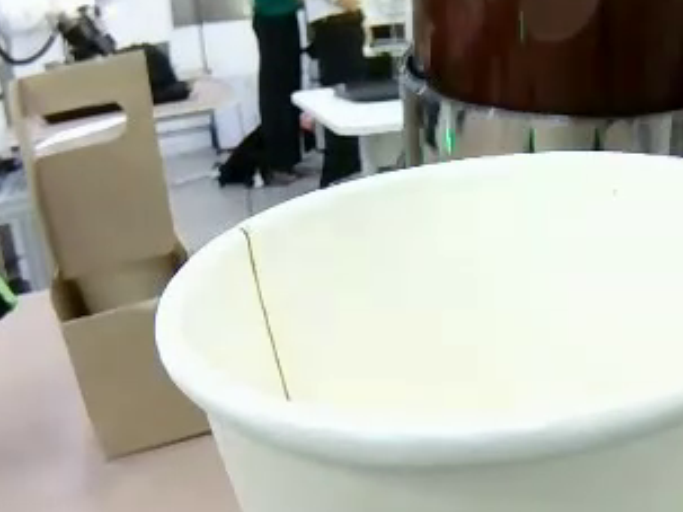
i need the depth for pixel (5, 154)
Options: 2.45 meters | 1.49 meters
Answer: 2.45 meters
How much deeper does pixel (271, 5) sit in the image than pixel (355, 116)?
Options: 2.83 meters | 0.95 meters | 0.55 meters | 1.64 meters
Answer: 2.83 meters
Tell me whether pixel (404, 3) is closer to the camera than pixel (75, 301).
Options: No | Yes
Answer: No
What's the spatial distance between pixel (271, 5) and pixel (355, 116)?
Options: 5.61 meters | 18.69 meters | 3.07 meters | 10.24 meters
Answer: 3.07 meters
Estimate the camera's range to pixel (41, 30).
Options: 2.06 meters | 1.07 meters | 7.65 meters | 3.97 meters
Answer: 2.06 meters
